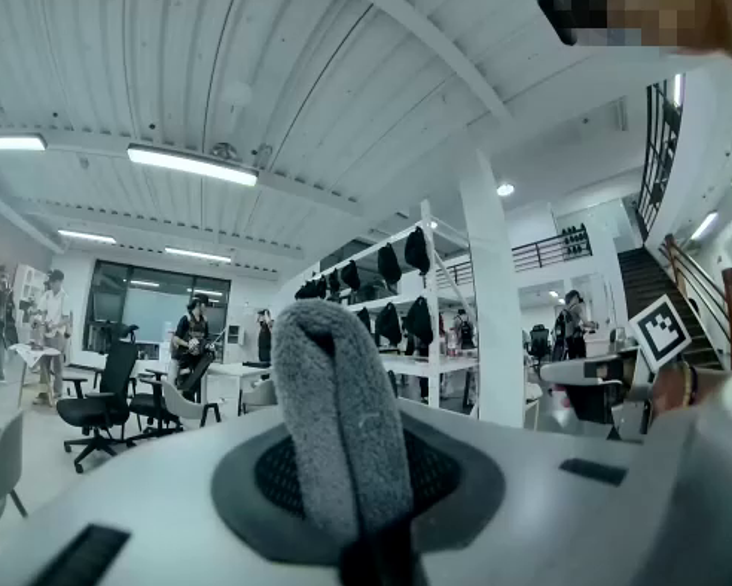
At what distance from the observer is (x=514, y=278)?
4.444 feet

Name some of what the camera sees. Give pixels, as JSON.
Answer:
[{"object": "cloth", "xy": [341, 418]}]

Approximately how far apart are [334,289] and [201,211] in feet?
8.320

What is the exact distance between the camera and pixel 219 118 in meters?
1.373

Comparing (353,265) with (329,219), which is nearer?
(353,265)

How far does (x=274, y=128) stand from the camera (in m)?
1.602

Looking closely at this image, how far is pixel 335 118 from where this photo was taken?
157.5 centimetres

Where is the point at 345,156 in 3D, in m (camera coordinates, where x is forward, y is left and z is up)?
(2.028, 0.185, 1.367)

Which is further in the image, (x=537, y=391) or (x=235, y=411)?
(x=235, y=411)

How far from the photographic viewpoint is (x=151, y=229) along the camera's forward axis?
106.26 inches

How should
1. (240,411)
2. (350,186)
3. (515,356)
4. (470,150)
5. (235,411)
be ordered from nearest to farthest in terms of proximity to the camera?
(515,356)
(470,150)
(240,411)
(350,186)
(235,411)

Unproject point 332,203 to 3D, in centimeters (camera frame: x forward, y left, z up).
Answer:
(257.1, 39.6, 109.2)

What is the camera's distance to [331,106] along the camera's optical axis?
57.24 inches

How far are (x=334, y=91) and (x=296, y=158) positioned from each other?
834mm

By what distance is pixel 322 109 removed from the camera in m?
1.476

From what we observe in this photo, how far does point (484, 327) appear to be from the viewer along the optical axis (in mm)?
1384

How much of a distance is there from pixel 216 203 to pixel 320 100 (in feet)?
6.879

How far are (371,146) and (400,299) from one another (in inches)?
60.29
